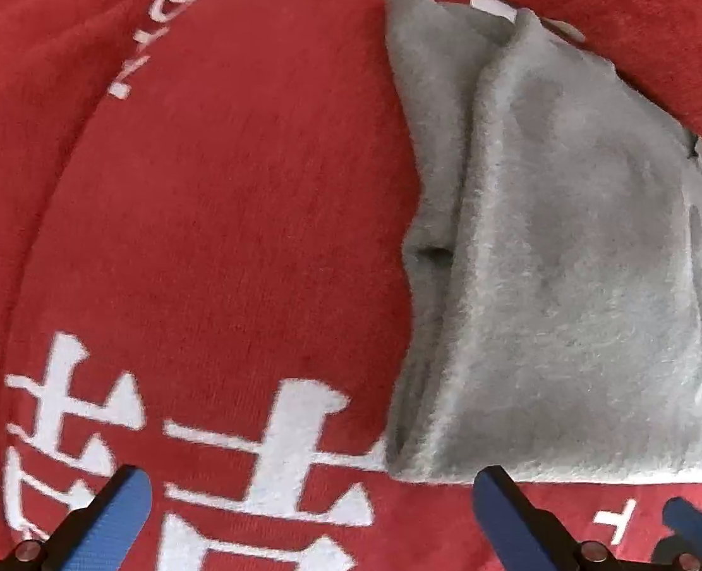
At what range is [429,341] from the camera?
0.465 ft

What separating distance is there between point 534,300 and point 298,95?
0.451 ft

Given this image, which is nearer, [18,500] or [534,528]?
[534,528]

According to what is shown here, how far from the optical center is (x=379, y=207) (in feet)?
0.527

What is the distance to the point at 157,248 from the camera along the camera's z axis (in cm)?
14.8

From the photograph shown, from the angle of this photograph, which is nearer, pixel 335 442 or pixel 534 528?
pixel 534 528

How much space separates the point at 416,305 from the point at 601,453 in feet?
0.377

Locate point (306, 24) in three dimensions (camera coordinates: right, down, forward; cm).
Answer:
(-2.0, -14.9, 18.4)

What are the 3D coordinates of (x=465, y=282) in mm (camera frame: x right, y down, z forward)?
(39, -2, 131)

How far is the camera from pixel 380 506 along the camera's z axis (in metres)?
0.138

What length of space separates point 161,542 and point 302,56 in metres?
0.239

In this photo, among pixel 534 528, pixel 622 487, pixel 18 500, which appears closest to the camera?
pixel 534 528

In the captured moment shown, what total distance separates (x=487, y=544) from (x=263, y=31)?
0.283m

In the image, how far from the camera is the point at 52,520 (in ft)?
0.392

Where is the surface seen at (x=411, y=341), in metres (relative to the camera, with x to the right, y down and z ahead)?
(0.023, 0.021, 0.148)

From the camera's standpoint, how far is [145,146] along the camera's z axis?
0.522 feet

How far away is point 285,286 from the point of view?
149 mm

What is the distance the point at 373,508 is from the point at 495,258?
10.7 cm

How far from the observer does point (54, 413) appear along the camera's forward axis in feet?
0.422

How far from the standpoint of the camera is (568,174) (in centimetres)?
16.4

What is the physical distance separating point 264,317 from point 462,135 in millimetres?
111

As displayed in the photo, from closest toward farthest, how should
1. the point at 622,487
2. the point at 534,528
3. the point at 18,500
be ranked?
the point at 534,528 < the point at 18,500 < the point at 622,487

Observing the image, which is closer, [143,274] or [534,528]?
[534,528]
